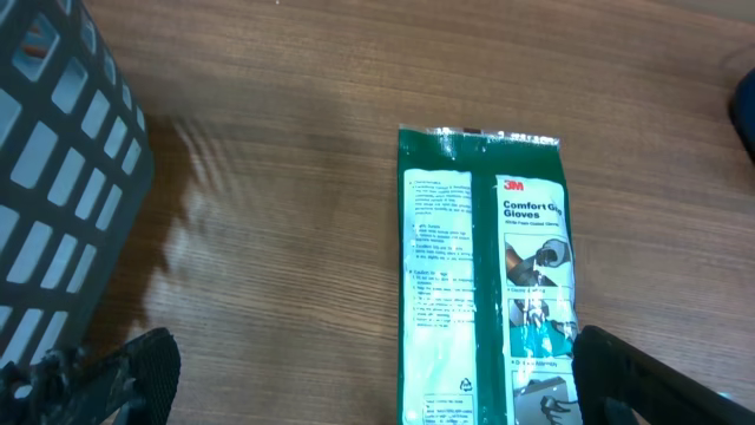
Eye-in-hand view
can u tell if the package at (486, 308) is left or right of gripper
right
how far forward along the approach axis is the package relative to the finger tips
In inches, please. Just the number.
5.4
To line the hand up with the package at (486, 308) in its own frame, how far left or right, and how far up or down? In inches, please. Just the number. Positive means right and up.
2.9, -4.0
